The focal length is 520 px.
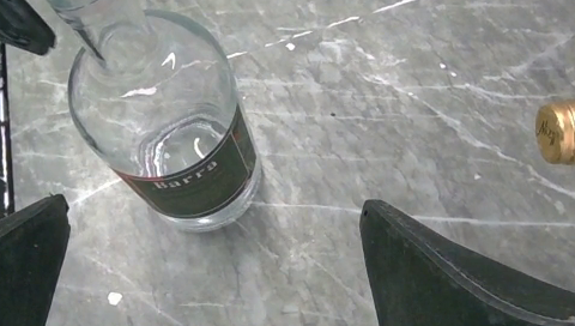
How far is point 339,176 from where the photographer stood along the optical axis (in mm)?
391

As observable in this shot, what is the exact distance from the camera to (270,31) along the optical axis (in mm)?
447

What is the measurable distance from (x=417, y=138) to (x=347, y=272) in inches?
4.47

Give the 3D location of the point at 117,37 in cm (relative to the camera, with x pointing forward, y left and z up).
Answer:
(21.3, 7.2, 5.3)

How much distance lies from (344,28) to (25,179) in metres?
0.295

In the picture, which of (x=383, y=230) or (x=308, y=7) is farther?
(x=308, y=7)

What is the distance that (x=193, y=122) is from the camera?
25.9 centimetres

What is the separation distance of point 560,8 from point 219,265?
1.097 feet

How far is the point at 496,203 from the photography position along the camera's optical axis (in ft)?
1.234

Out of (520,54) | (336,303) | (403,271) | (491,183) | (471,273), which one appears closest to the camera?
(471,273)

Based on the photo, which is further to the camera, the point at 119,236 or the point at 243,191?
the point at 119,236

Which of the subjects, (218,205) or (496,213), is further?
(496,213)

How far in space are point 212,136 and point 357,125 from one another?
16.7 cm

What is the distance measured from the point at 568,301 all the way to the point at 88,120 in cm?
21.4

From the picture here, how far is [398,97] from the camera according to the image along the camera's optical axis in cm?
41.3

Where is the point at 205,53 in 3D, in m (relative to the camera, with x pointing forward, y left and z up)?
(0.260, 0.042, 0.056)

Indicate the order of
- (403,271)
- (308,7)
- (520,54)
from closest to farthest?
1. (403,271)
2. (520,54)
3. (308,7)

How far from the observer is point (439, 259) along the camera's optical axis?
0.330 feet

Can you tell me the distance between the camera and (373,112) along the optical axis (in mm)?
410

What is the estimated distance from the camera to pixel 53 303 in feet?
1.209

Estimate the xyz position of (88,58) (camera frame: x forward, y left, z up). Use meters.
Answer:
(0.232, 0.093, 0.049)

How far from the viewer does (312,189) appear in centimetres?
38.9

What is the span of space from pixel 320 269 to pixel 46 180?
23.2 centimetres
